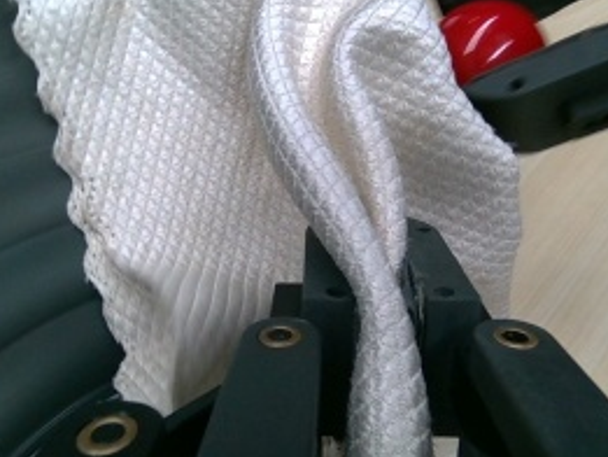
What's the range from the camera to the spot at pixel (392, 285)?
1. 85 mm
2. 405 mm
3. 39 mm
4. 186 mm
1
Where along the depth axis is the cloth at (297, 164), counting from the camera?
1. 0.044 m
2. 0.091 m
2
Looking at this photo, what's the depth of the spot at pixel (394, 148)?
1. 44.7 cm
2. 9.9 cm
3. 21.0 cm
2
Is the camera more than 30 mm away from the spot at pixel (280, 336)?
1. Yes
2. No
1
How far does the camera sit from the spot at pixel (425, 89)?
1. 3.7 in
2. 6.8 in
1
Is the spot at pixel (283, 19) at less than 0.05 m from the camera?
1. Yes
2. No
2
